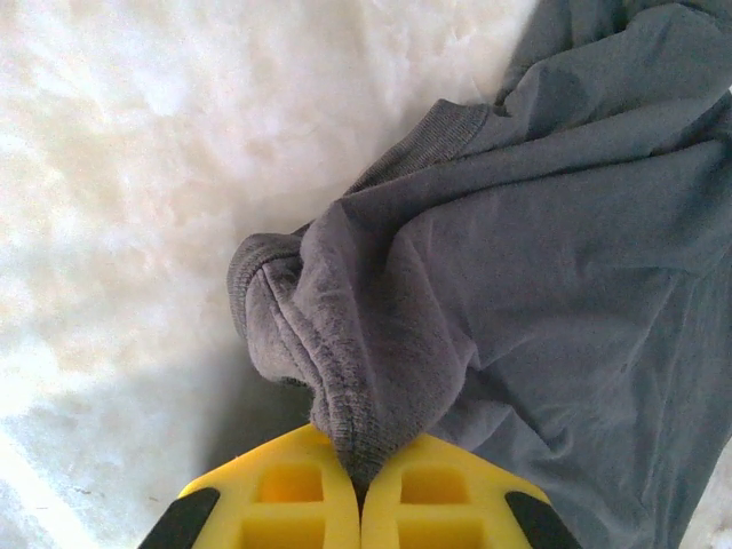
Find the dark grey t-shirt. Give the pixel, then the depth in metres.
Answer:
[549,286], 0.277 metres

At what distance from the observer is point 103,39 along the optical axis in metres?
0.163

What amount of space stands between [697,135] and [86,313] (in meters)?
0.398

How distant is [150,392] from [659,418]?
380 millimetres

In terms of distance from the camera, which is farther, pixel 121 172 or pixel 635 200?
pixel 635 200

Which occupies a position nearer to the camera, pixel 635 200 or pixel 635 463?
pixel 635 200

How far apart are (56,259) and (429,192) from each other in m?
0.163

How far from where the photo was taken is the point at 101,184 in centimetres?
17.1

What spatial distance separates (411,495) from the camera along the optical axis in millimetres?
74

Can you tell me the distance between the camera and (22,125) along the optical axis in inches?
6.17

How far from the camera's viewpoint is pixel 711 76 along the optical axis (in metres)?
0.293

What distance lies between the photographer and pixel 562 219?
0.890 feet

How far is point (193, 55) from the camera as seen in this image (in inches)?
7.00

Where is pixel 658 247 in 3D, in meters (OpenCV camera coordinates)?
(0.212, -0.022, 0.314)

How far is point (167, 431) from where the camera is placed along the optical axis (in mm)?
201

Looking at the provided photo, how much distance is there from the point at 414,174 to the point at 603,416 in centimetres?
24.6

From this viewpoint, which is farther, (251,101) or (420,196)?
(420,196)

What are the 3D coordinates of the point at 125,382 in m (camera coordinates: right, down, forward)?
(-0.099, 0.044, 0.189)
